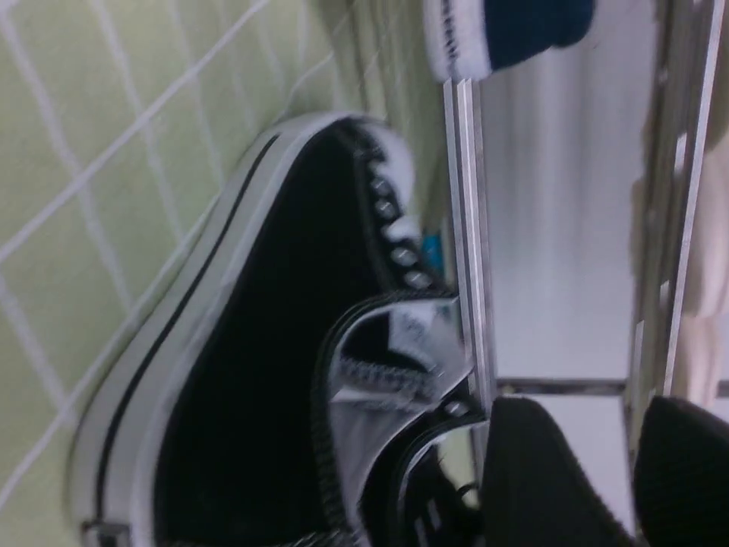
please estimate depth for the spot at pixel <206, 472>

8 in

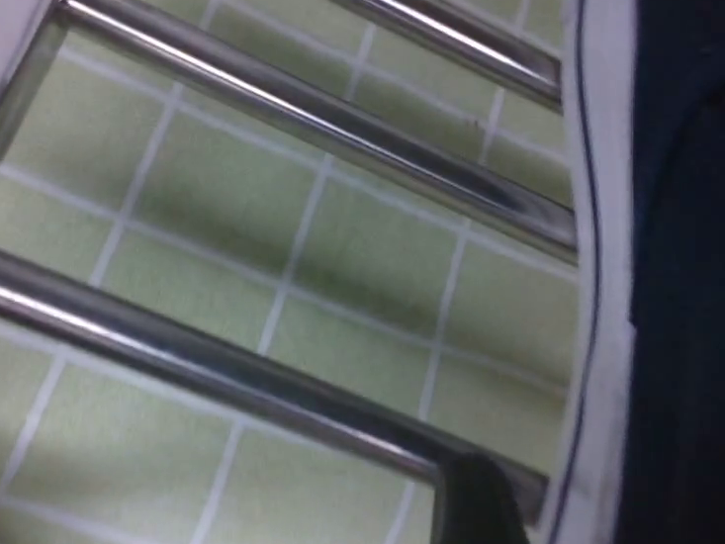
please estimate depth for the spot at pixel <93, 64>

10 in

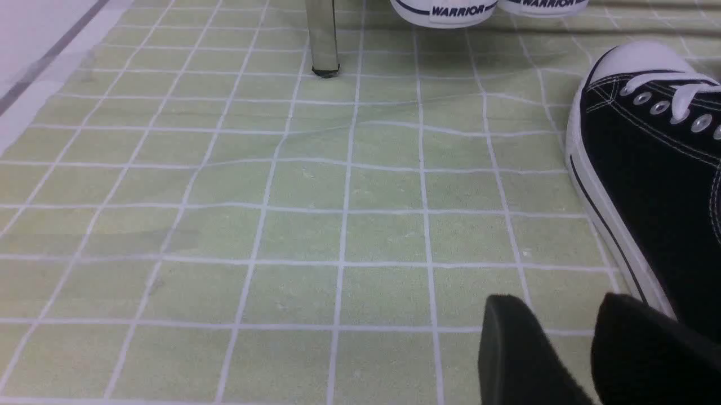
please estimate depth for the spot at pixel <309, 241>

11 in

